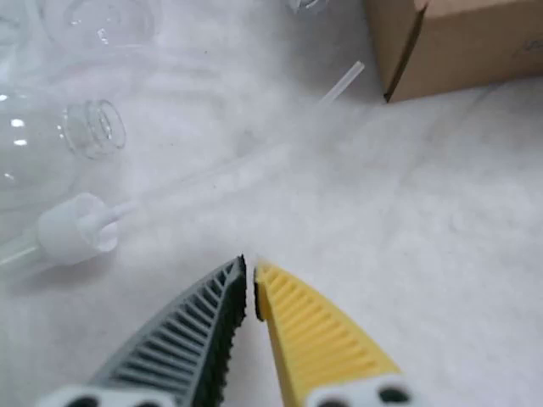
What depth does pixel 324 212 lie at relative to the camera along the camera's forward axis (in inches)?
6.44

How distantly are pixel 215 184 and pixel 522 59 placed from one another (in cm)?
13.0

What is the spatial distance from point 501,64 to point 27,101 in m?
0.209

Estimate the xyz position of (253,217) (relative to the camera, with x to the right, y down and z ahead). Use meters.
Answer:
(-0.008, 0.006, 0.167)

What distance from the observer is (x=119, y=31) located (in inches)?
7.37

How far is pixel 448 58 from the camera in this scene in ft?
0.438

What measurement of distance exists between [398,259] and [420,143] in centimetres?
5.0

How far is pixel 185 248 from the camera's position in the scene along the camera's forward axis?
0.554 ft

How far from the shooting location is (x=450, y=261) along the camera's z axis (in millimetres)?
154

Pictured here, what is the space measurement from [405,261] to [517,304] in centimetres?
4.4

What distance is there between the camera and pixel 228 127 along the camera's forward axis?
0.176 meters

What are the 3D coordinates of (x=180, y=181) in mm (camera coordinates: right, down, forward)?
(-42, -10, 174)

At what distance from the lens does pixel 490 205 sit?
156 millimetres

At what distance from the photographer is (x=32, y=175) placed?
17.9cm

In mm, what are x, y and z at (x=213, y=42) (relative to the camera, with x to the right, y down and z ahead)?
(-28, -78, 184)

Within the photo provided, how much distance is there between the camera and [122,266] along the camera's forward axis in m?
0.171

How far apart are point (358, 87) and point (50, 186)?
149 millimetres

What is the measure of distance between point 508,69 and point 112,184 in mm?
175
